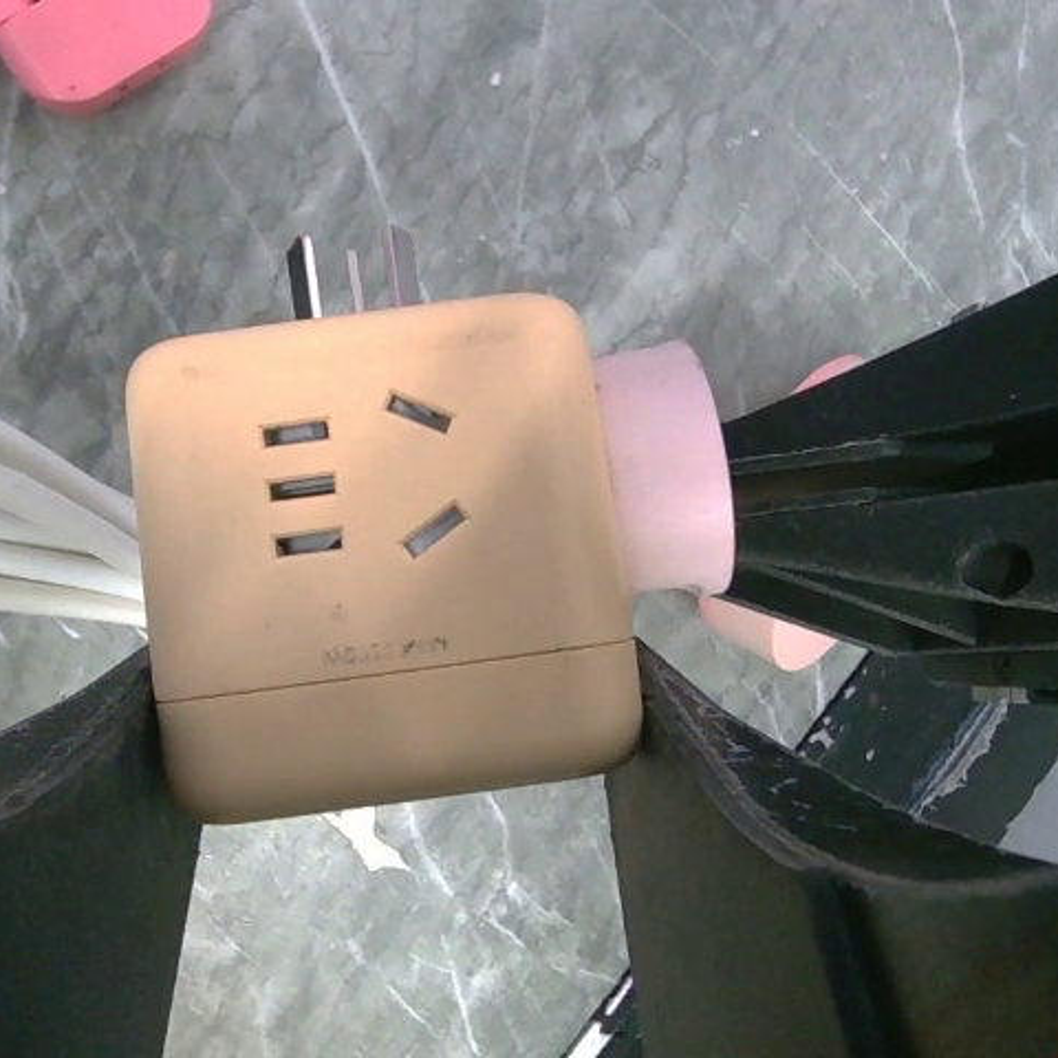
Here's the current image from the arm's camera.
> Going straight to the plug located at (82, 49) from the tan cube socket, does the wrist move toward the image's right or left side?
left
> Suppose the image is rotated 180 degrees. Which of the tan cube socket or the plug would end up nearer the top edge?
the tan cube socket
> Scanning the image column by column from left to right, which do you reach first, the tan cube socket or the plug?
the plug
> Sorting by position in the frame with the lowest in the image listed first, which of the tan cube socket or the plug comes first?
the tan cube socket
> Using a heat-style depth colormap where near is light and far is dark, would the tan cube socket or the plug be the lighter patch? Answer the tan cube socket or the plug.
the tan cube socket
